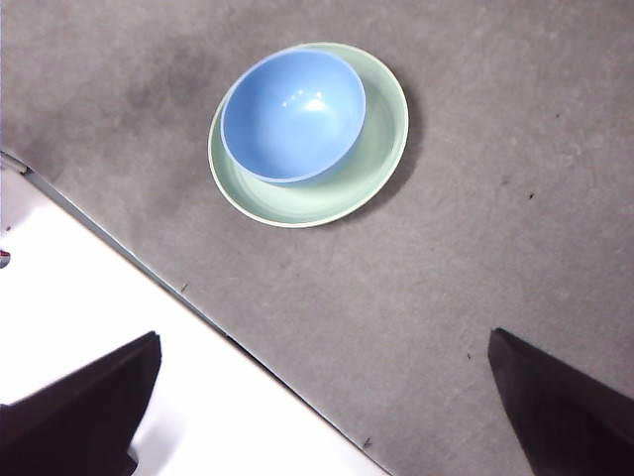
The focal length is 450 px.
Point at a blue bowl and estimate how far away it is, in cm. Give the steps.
Location: (293, 115)
Endpoints: (253, 175), (333, 54)
Span in the image = √((333 - 253)² + (175 - 54)²) = 145 px
Actual span ≈ 13.2 cm
Depth = focal length × actual span / span in the image = 450 × 13.2 / 145 = 41.0 cm
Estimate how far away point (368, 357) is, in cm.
37.7
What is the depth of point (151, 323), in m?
0.43
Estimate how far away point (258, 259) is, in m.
0.43
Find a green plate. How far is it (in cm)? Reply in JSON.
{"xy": [382, 128], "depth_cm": 43.2}
